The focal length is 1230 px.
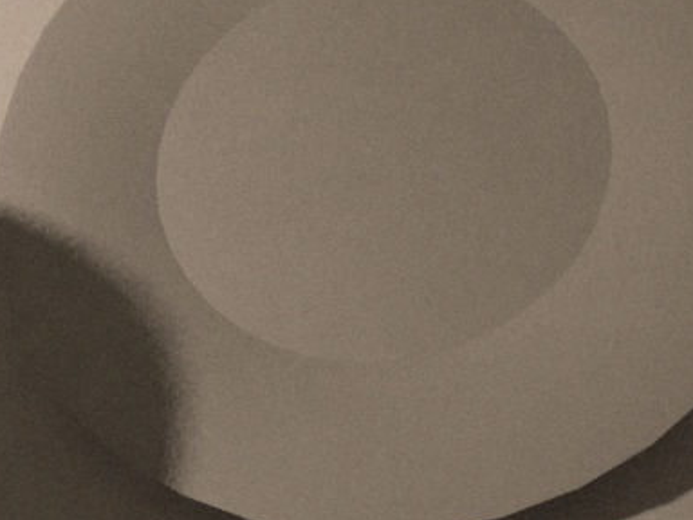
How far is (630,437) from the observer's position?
350 mm

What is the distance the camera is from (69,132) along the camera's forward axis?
42.7cm

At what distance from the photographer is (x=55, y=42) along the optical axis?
0.441m

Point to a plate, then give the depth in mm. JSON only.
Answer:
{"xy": [401, 179], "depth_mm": 409}

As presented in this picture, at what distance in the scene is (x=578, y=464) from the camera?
34.9 centimetres

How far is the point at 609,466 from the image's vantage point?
34.7 cm

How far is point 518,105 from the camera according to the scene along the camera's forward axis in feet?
1.360

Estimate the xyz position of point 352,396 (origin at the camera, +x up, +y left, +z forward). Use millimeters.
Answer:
(-41, -2, 375)

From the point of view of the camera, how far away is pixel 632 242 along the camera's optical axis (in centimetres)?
38.4

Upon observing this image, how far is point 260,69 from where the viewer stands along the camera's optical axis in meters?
0.437

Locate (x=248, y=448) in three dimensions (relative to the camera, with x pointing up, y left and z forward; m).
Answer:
(-0.056, 0.029, 0.367)
